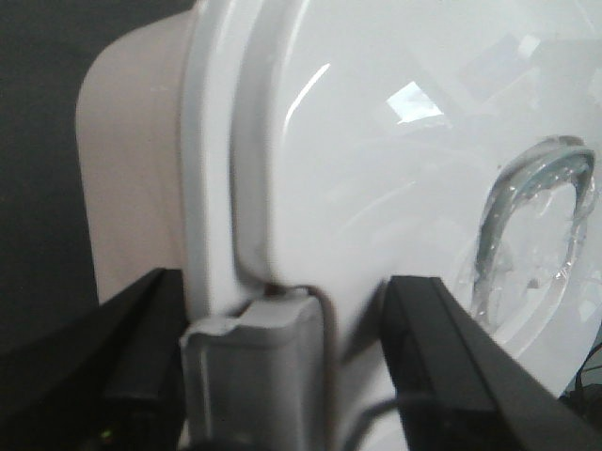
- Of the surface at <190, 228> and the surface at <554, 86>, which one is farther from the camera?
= surface at <554, 86>
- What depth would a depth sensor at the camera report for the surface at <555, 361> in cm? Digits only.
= 22.9
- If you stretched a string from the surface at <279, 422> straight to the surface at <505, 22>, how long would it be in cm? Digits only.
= 11.0
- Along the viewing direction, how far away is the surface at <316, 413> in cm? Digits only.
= 10.2
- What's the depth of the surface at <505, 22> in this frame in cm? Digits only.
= 12.1
